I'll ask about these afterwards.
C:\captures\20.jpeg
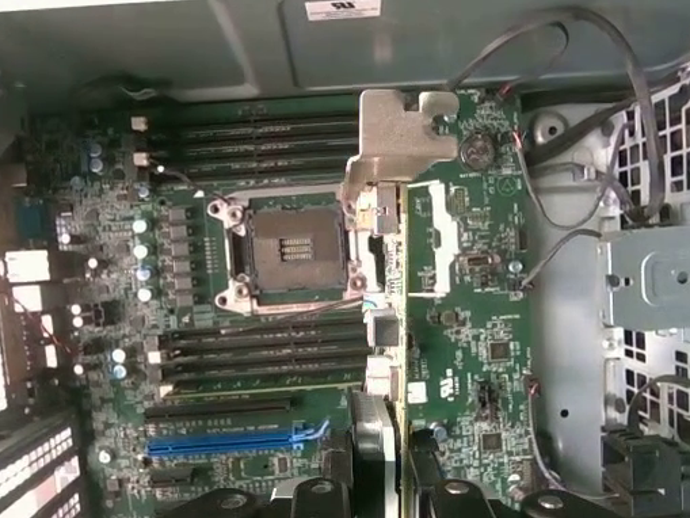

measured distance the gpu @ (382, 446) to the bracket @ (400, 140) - 7.8 cm
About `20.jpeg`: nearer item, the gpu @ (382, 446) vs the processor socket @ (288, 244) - the gpu
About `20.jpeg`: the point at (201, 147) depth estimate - 32.5 cm
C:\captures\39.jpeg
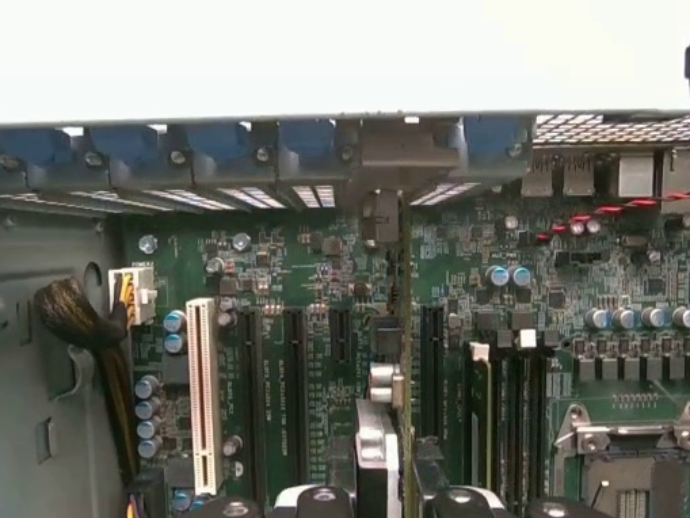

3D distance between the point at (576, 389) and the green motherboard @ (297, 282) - 13.8 cm
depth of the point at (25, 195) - 14.7 cm
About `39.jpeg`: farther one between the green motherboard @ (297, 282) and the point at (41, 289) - the green motherboard @ (297, 282)
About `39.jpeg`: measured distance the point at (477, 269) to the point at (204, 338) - 12.4 cm
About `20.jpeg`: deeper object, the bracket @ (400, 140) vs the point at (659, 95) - the point at (659, 95)
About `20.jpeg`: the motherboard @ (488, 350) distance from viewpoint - 33.1 cm
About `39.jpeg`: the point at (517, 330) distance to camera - 23.3 cm
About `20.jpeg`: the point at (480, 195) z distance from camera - 33.0 cm
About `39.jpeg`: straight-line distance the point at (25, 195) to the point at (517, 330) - 19.1 cm
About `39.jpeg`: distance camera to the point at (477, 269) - 24.1 cm
